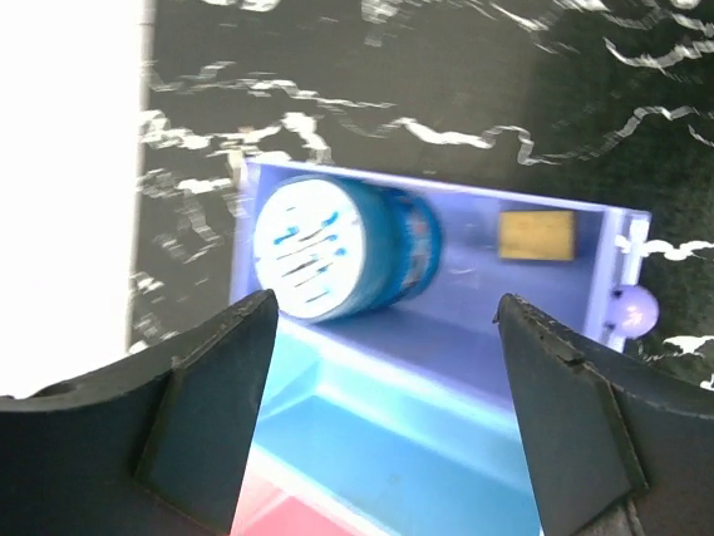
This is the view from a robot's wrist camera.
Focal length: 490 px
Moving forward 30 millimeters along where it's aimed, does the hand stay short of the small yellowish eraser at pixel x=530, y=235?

Yes.

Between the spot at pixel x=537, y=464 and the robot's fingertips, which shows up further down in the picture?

The spot at pixel x=537, y=464.

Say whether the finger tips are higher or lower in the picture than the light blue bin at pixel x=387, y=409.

Higher.

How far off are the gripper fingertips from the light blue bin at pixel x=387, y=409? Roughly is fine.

~0.16 meters.

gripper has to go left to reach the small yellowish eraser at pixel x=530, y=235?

No.

